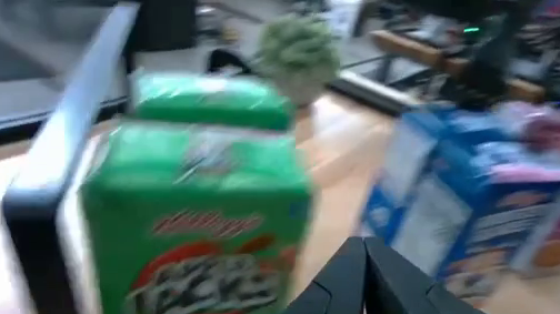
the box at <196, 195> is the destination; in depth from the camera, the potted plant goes closer
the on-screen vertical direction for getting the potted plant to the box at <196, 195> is down
